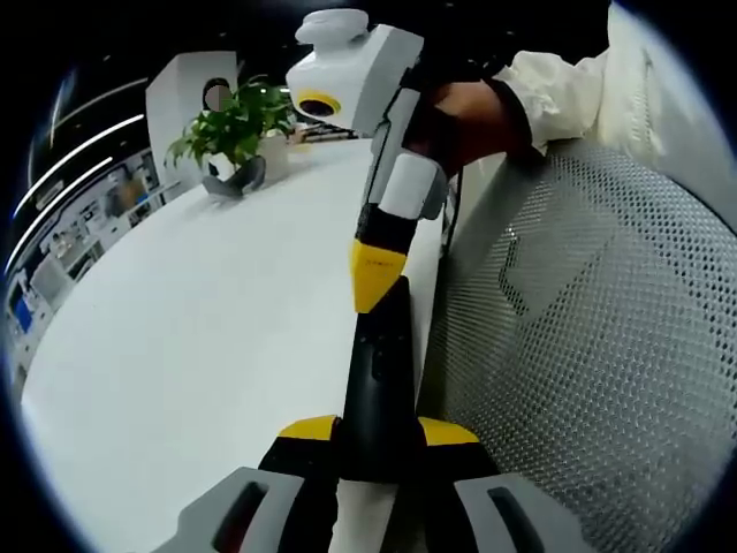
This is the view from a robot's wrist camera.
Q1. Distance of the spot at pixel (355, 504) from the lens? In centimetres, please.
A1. Approximately 8.8 centimetres.

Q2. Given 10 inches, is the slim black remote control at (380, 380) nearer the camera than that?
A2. Yes.

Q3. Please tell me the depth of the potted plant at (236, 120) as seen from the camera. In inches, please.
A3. It's roughly 15.5 inches from the lens.

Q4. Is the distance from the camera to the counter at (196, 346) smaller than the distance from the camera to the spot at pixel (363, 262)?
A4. No.

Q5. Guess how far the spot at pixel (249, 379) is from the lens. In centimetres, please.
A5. Roughly 14.3 centimetres from the viewpoint.

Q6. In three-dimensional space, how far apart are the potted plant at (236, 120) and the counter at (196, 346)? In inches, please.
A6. I get 21.8 inches.

